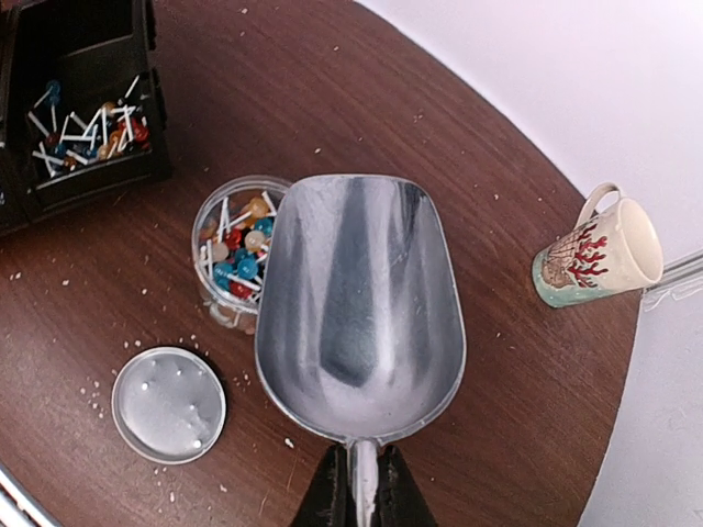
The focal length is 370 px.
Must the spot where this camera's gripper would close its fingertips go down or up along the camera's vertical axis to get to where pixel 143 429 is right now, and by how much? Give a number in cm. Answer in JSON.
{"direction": "down", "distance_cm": 7.2}

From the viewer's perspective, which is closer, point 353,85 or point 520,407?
point 520,407

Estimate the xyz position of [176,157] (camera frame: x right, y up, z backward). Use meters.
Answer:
(-0.168, 0.096, -0.309)

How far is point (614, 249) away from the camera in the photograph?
0.297 m

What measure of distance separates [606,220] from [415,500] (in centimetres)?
35.2

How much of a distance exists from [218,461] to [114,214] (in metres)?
0.220

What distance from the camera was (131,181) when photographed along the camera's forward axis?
0.232 m

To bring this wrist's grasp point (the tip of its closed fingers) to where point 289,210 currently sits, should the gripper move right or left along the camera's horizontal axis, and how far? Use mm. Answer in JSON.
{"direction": "left", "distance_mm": 26}

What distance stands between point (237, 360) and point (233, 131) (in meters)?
0.218

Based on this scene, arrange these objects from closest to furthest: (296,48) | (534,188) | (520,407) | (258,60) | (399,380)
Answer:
(399,380) → (520,407) → (258,60) → (296,48) → (534,188)

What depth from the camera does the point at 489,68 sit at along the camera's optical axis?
0.484 metres

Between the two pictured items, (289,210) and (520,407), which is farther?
(520,407)

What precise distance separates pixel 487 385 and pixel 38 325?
0.409 metres

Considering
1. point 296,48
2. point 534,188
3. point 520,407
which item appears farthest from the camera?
point 534,188

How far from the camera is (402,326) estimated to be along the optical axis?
12.4 centimetres

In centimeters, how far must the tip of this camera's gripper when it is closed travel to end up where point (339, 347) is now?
4.2

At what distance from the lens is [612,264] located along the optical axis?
0.993 ft

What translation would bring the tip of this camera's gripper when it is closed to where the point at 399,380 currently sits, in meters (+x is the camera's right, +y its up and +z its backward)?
(0.012, 0.016, -0.023)

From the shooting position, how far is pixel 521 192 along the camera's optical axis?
45.8 centimetres

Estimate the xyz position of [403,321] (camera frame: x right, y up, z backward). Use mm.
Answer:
(16, -20, -124)

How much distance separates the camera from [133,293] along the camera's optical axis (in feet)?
0.849

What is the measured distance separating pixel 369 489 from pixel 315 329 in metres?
0.063

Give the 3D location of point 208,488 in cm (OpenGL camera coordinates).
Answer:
(-11.2, -17.1, -22.9)

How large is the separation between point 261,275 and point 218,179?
12.7cm

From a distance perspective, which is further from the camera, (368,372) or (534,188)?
(534,188)

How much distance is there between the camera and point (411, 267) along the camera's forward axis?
130mm

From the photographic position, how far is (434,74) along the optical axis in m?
0.484
